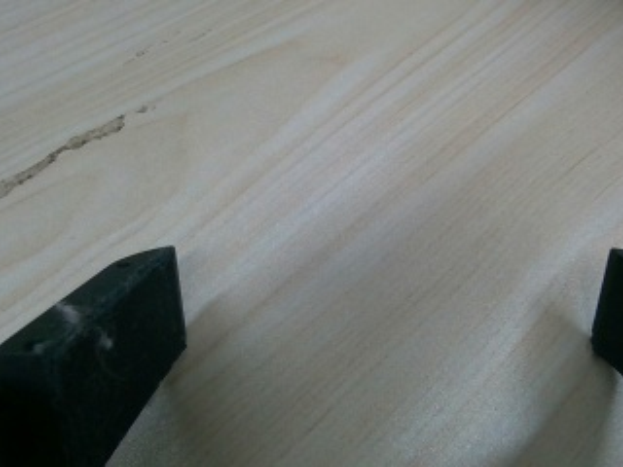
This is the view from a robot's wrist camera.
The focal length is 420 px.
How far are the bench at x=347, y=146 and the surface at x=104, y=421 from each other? 9.1 centimetres
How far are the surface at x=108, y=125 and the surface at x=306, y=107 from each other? 6.2 centimetres
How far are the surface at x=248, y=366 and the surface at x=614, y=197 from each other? 10.8 centimetres
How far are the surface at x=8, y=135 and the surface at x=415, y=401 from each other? 14.1 centimetres
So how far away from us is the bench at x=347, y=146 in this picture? 12.5 centimetres
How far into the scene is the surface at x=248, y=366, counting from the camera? 10.1 centimetres
